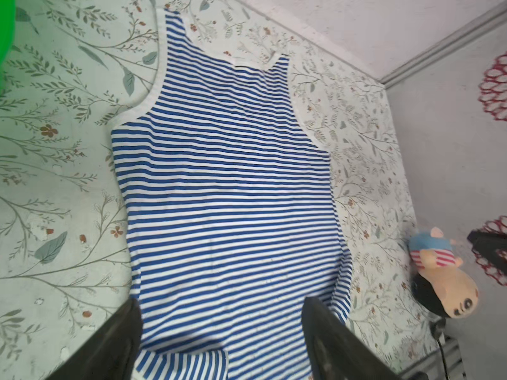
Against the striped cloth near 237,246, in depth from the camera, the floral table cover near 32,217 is closer.
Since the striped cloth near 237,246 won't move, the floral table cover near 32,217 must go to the right in the image to meet it.
